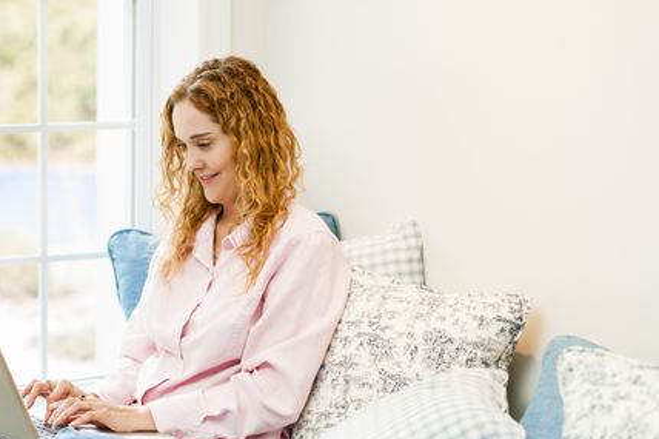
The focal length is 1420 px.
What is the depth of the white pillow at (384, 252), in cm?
305.7
